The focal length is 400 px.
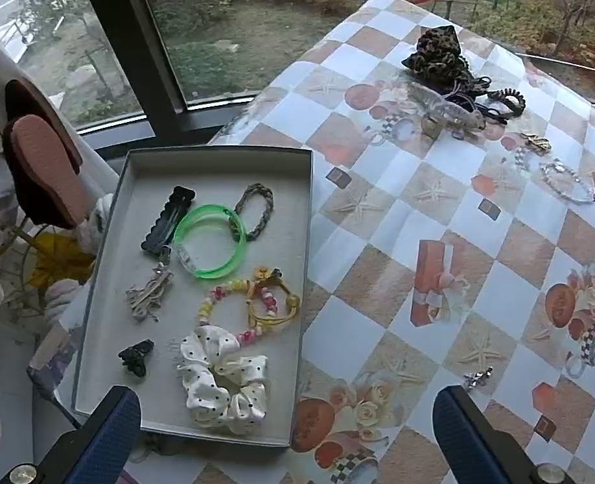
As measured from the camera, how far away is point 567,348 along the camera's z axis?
351 mm

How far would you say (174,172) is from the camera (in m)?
0.445

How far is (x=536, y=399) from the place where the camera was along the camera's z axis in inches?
13.04

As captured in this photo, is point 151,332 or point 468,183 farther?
point 468,183

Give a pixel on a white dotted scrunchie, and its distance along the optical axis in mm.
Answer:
(225, 377), 337 mm

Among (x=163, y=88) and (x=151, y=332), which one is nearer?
(x=151, y=332)

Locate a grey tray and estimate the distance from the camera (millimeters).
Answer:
(113, 257), 403 millimeters

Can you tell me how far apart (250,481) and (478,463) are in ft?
0.972

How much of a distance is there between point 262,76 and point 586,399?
3.062 ft

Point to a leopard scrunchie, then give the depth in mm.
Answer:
(438, 52), 486 mm

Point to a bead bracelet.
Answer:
(564, 181)

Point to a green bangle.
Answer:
[210, 242]

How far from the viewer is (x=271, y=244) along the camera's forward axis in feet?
1.334

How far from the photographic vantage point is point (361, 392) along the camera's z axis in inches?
13.64

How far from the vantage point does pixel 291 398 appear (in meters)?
0.320

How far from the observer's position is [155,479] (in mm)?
313

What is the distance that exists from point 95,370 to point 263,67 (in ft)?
2.604

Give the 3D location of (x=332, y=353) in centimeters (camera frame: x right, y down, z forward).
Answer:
(3.4, 10.4, 36.3)

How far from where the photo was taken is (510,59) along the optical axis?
1.803 ft

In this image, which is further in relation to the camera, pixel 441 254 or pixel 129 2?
pixel 129 2

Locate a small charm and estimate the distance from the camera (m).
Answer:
(478,377), 0.346 m

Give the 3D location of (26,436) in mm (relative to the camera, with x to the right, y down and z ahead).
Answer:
(-715, 492, 779)

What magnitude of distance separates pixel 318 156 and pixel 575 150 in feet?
1.240
